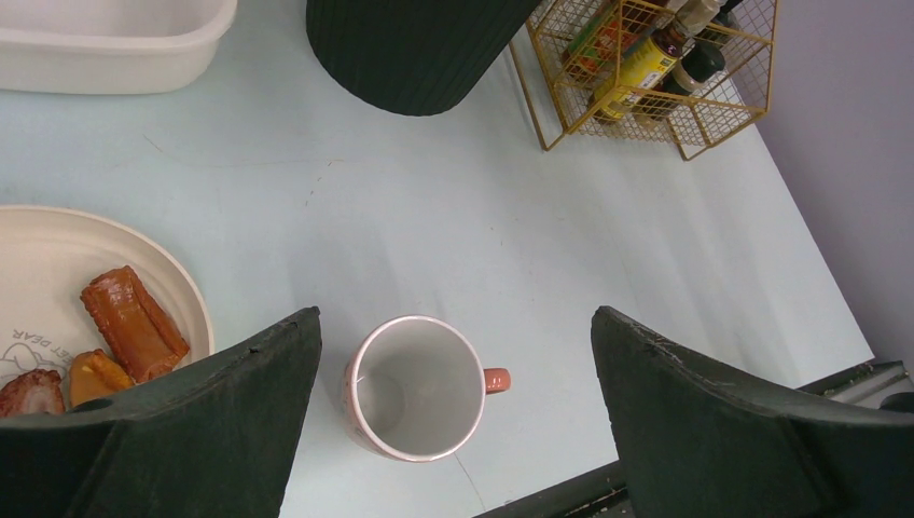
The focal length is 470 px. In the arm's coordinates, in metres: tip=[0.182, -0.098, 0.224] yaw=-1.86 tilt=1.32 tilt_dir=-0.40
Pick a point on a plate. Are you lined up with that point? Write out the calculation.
Plate: at (65, 245)
Going straight down, the gripper lands at: (333, 403)
Offset right in the image ≈ -0.179 m
Offset up in the image ≈ 0.084 m
Image right, in the arm's axes = (cos(yaw), sin(yaw)) = (cos(-1.86), sin(-1.86)) = (-0.285, -0.958)
Image up, in the arm's axes = (-sin(yaw), cos(yaw)) = (0.958, -0.285)
Move = offset right × image right + offset up × image up = -0.179 × (-0.285, -0.958) + 0.084 × (0.958, -0.285) = (0.131, 0.148) m
Goal = tip + move = (0.182, -0.098) + (0.131, 0.148) = (0.313, 0.050) m
Distance to move = √(0.131² + 0.148²) = 0.198 m
Lined up (within 0.02 m)? 0.198 ≥ 0.02, so no
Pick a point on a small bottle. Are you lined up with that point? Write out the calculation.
Small bottle: at (652, 62)
Going straight down, the gripper lands at: (333, 403)
Offset right in the image ≈ 0.252 m
Offset up in the image ≈ 0.323 m
Image right, in the arm's axes = (cos(yaw), sin(yaw)) = (cos(-1.86), sin(-1.86)) = (-0.285, -0.958)
Image up, in the arm's axes = (-sin(yaw), cos(yaw)) = (0.958, -0.285)
Move = offset right × image right + offset up × image up = 0.252 × (-0.285, -0.958) + 0.323 × (0.958, -0.285) = (0.238, -0.333) m
Goal = tip + move = (0.182, -0.098) + (0.238, -0.333) = (0.420, -0.431) m
Distance to move = √(0.238² + (-0.333)²) = 0.409 m
Lined up (within 0.02 m)? 0.409 ≥ 0.02, so no
